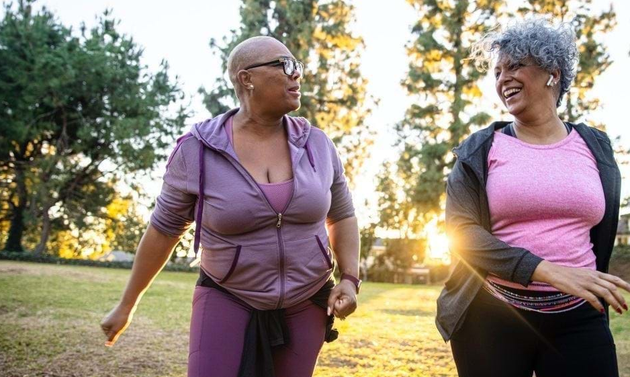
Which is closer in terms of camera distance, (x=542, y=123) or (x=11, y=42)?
(x=542, y=123)

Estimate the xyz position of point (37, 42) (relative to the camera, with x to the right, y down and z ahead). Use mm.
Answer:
(-14697, -7749, 32527)

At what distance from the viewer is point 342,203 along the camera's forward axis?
327 cm

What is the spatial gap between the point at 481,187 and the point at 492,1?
2942 cm

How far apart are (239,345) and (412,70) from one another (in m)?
29.0

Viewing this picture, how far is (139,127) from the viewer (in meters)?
32.7

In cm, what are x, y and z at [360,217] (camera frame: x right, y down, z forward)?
(343, 218, 4632)

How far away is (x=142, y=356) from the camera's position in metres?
7.52

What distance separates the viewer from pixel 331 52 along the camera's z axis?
32.4 metres

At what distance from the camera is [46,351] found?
7.41 meters

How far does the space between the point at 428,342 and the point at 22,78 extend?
2937 centimetres

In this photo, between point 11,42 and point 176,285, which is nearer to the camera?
point 176,285

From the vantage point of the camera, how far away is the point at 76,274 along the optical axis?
66.8 ft

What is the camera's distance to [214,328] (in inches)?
110

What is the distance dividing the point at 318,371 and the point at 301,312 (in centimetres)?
422

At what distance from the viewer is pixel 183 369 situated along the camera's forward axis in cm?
695

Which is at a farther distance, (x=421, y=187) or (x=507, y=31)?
(x=421, y=187)

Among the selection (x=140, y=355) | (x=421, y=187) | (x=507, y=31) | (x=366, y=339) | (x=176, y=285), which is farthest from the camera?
(x=421, y=187)

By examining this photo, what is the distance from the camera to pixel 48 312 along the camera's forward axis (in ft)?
35.1

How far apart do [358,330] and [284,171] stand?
779cm

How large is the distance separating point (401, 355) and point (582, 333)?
567 cm

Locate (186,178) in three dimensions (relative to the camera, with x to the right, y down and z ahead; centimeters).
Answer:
(-61, -5, 290)

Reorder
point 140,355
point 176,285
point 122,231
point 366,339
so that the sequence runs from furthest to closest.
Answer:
1. point 122,231
2. point 176,285
3. point 366,339
4. point 140,355
